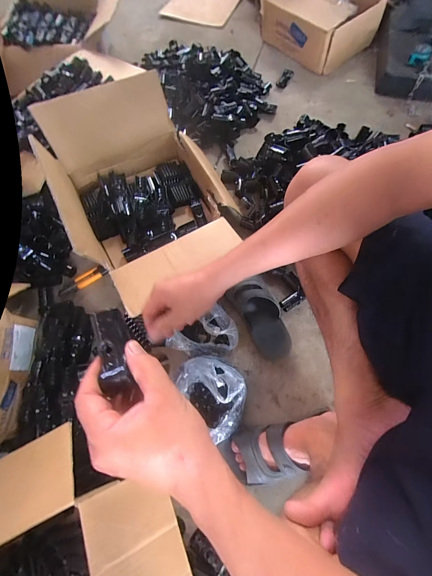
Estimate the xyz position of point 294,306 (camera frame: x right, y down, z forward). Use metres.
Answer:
(0.203, 0.049, 0.710)

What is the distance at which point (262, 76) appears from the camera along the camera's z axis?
1.02 meters

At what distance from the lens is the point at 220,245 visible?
0.63 meters

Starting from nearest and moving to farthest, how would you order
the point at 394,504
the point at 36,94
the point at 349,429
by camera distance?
the point at 394,504, the point at 349,429, the point at 36,94

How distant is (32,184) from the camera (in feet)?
2.50

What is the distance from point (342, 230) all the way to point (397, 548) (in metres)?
0.34

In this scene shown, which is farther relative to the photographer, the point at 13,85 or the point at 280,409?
the point at 13,85

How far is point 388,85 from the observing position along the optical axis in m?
0.94

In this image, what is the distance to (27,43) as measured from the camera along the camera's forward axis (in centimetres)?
104.3

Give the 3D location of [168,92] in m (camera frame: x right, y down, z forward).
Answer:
(-0.162, -0.662, 0.926)

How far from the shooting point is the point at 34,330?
2.278 feet

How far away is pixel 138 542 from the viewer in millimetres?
439

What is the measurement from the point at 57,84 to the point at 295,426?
1.19 metres

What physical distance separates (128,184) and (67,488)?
0.70m

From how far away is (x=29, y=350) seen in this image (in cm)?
67.9

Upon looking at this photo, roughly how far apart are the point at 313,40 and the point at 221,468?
4.440 ft

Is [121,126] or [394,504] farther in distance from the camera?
[121,126]

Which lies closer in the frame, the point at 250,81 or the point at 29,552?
the point at 29,552

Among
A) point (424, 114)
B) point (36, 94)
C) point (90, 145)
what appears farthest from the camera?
point (424, 114)

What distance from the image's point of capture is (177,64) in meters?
1.02

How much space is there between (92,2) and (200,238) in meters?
1.63

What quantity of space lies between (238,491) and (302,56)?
1392mm

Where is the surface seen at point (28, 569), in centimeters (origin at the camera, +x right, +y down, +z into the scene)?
(-32.6, 49.0, 47.6)
